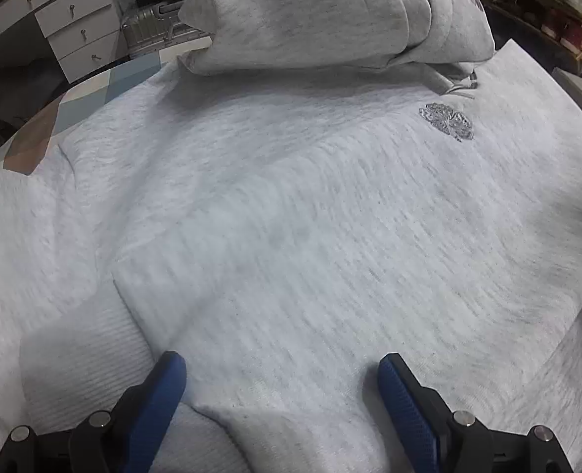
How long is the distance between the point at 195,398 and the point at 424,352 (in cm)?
8.7

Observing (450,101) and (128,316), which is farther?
(450,101)

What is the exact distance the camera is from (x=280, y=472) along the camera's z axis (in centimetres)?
7.4

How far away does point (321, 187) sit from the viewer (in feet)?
0.428

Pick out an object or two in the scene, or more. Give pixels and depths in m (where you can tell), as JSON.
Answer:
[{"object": "patterned bedsheet", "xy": [83, 100]}, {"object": "light grey hoodie", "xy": [331, 239], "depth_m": 0.124}, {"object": "small embroidered logo", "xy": [447, 121], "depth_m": 0.165}, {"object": "bed stand white drawers", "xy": [72, 25]}]

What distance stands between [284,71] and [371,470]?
227 millimetres

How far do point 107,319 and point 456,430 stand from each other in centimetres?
12.9

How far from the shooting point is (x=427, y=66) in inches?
7.70

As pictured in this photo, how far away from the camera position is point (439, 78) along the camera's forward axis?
0.189m

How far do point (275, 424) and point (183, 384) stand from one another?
3.4 centimetres

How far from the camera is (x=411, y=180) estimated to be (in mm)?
141

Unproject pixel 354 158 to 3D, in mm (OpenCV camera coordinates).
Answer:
(30, -37, 138)

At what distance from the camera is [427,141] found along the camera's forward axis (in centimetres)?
15.2

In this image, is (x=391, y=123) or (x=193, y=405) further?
(x=391, y=123)

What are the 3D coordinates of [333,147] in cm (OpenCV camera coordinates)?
(2.0, -4.3, 14.0)

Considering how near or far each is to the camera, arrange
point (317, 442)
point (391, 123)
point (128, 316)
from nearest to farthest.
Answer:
point (317, 442)
point (128, 316)
point (391, 123)

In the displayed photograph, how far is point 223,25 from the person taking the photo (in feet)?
0.496

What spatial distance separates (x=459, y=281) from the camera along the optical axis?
119mm
